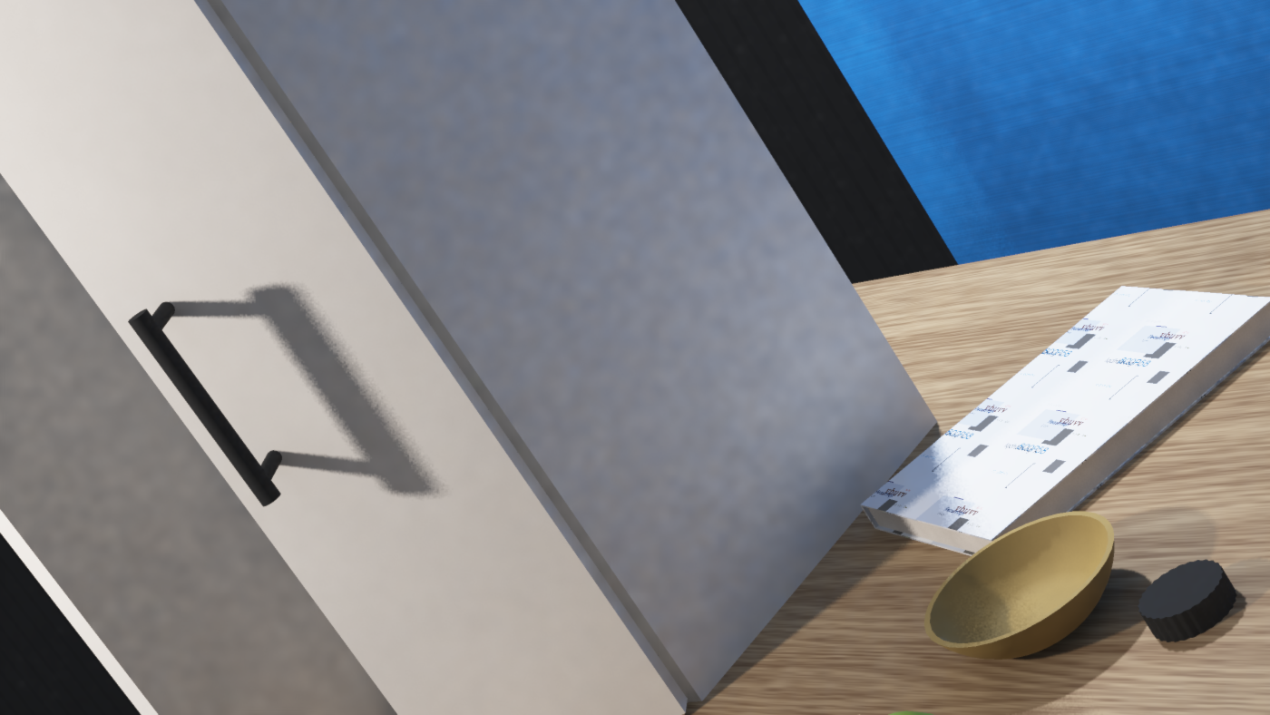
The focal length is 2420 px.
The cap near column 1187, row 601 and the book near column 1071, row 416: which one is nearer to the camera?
The cap.

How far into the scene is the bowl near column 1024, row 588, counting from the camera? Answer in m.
1.139 meters.

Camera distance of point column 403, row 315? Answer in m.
1.168 meters.

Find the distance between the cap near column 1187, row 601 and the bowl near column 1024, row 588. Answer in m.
0.121 meters.

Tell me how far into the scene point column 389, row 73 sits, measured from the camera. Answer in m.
1.180 meters.

